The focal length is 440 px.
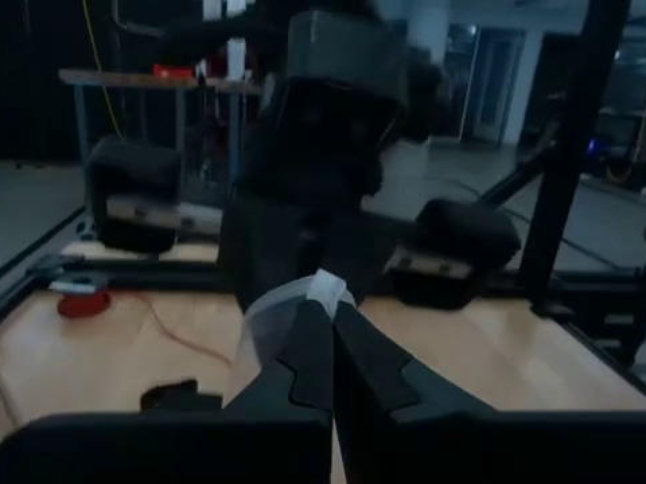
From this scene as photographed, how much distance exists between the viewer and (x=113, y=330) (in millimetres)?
500

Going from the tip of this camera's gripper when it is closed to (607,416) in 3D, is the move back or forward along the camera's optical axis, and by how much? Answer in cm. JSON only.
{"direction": "back", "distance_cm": 7.2}

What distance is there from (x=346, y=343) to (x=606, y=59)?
2.055 feet

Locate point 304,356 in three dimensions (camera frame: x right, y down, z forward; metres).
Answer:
(-0.003, 0.020, 0.074)

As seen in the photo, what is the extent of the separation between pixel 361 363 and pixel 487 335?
0.547 m

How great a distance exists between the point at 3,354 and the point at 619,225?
419.0 centimetres

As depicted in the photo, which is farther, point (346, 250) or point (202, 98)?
point (202, 98)

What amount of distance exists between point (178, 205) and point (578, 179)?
593mm

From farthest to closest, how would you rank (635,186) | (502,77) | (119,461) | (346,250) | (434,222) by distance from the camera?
(502,77)
(635,186)
(434,222)
(346,250)
(119,461)

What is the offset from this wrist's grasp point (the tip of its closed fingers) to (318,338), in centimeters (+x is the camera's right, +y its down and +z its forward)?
(-0.3, -0.2, -2.8)

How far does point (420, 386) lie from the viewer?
0.065m

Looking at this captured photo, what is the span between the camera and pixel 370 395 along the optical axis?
6.7 centimetres

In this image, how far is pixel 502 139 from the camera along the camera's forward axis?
5.472 meters

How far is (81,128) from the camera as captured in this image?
2.507 metres

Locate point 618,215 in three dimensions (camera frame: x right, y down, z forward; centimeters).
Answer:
(251.0, -22.3, 388.4)

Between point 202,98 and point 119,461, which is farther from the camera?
point 202,98

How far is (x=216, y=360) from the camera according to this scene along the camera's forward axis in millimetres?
466

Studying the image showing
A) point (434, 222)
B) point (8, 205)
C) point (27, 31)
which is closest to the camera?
point (434, 222)

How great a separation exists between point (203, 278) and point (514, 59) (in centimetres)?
561.3

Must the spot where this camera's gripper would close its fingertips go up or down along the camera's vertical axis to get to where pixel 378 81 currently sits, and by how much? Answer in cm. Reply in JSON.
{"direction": "up", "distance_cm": 8.1}

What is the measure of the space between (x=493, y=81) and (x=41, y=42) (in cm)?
479.9

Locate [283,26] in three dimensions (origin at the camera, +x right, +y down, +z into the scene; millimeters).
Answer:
(-20, -104, 210)

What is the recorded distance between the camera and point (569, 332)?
1.954ft

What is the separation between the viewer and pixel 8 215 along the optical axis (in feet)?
9.468

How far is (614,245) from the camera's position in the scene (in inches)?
124.80

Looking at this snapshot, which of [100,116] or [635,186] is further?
[635,186]

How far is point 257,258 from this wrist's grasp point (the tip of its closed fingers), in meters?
0.074
